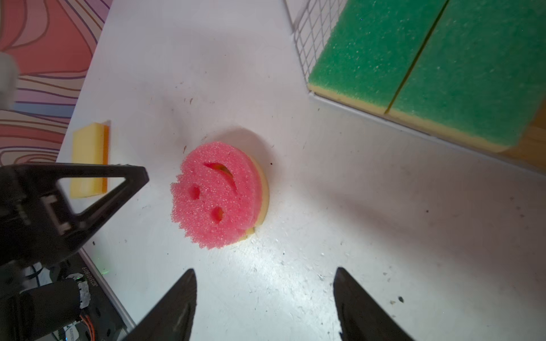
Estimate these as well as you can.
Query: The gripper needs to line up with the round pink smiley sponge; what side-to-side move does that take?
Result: 4.4 centimetres left.
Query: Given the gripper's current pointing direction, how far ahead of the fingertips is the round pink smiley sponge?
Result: 9.8 centimetres.
